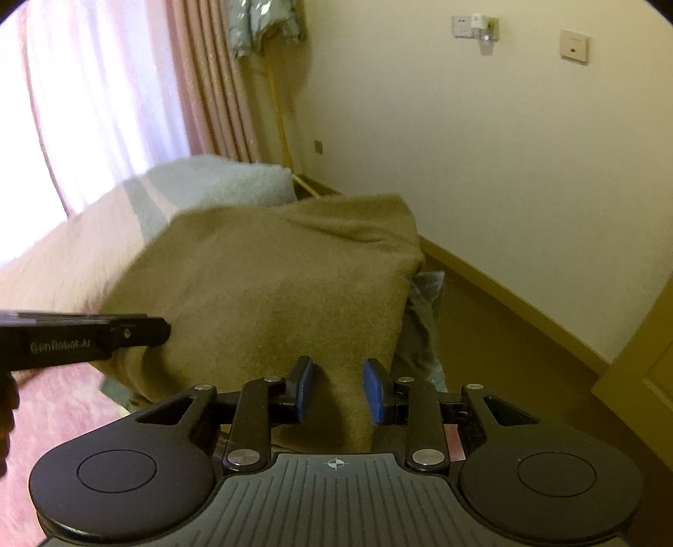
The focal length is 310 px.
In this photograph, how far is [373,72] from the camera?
47.66 inches

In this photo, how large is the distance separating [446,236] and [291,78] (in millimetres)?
1431

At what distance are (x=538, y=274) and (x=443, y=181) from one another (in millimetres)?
557

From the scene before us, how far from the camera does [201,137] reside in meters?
1.51

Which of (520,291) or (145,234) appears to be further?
(520,291)

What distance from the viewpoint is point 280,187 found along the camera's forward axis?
757 millimetres

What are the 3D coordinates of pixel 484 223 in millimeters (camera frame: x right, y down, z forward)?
(592, -280, 1159)

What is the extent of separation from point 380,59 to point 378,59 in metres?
0.01

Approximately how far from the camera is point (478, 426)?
0.07 meters

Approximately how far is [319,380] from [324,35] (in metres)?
1.83

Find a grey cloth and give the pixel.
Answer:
(420, 328)

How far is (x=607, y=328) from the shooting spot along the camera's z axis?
0.83 m

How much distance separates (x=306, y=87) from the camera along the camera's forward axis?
5.407ft

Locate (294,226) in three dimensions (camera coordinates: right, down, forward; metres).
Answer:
(-0.031, -0.047, 0.220)

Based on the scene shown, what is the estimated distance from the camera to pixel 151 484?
43mm

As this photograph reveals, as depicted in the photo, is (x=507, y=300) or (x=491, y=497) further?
(x=507, y=300)

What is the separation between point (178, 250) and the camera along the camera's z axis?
23.5 centimetres

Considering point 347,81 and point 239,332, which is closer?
point 239,332
